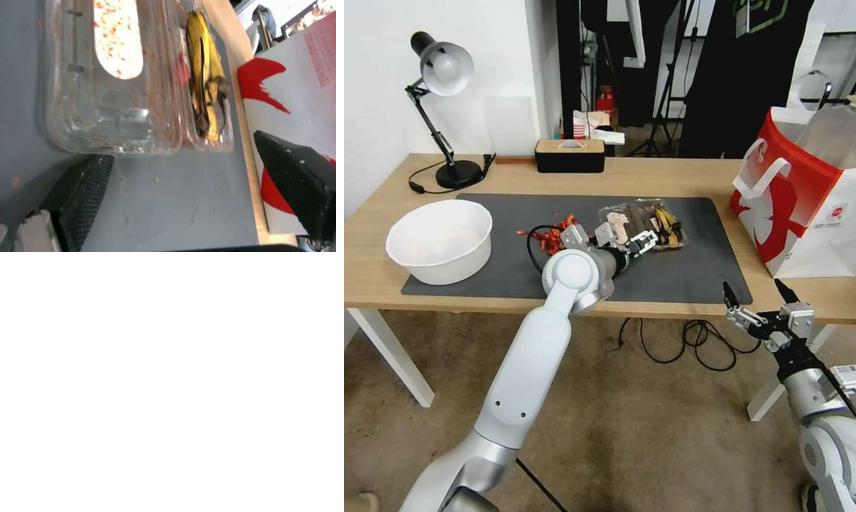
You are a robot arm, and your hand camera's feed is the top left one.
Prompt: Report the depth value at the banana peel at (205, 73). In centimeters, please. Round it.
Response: I'd estimate 22 centimeters.

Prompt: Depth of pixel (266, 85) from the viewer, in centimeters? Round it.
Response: I'd say 37 centimeters.

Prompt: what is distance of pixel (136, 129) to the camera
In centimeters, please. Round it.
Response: Its depth is about 14 centimeters.

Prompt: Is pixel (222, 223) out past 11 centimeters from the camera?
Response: yes

